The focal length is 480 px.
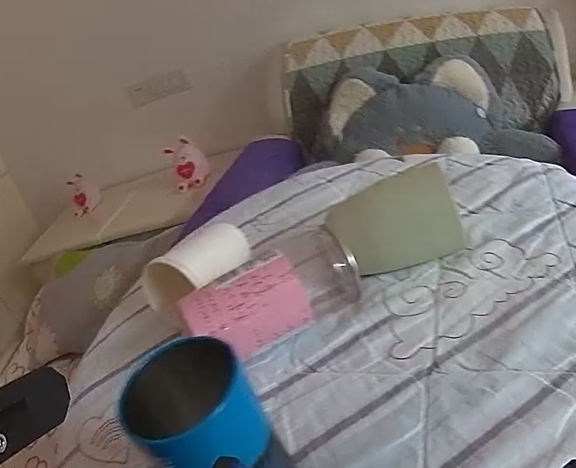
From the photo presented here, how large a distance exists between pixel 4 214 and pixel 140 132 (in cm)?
80.8

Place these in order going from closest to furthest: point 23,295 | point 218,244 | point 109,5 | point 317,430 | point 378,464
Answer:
point 378,464
point 317,430
point 218,244
point 109,5
point 23,295

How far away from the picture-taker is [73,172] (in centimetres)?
182.0

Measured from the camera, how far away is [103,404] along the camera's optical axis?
375 millimetres

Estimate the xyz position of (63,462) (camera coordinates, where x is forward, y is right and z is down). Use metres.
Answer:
(0.343, -0.203, 0.175)

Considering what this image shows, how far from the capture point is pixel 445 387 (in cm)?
27.6

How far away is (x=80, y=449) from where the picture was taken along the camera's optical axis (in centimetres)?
34.4

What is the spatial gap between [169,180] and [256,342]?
1322 mm

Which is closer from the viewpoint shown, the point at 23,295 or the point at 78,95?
the point at 78,95

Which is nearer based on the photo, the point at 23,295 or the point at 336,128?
the point at 336,128

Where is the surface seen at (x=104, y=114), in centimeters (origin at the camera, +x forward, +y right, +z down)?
(163.8, -68.5, -46.1)

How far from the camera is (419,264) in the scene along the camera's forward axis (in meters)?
0.39

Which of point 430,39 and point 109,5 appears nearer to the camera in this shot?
point 430,39

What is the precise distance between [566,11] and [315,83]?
27.06 inches

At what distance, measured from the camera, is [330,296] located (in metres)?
0.36

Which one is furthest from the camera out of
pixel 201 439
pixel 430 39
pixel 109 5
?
pixel 109 5

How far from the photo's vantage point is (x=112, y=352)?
0.44 meters

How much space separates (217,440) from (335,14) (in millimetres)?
1275

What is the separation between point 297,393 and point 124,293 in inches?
37.92

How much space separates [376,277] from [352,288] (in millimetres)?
50

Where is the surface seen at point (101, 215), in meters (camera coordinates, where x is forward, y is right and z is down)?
(1.586, -0.655, -0.091)

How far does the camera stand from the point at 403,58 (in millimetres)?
1077

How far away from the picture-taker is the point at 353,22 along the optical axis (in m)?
1.24
